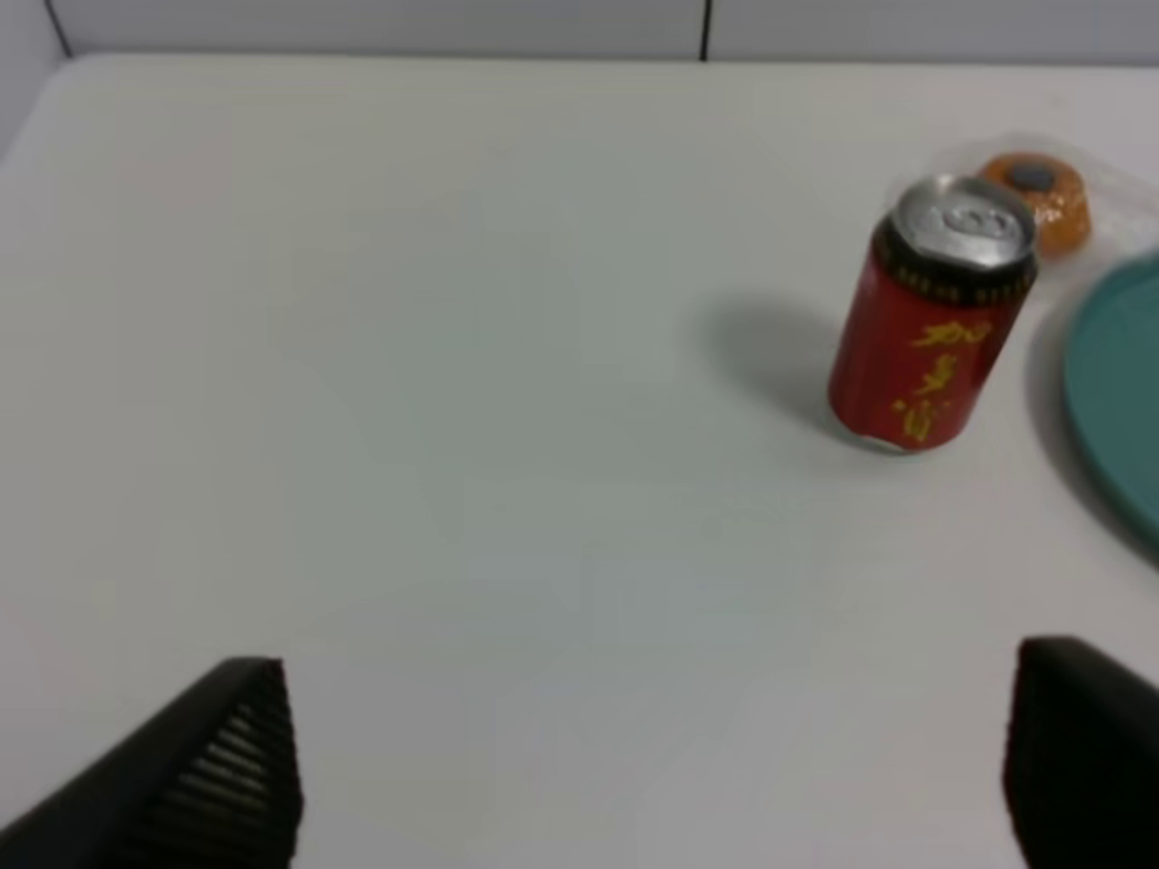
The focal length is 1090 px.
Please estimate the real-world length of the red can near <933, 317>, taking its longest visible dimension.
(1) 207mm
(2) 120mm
(2)

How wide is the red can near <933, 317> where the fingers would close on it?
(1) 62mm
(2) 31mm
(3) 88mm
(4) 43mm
(1)

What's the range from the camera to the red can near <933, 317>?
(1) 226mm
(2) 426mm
(2)

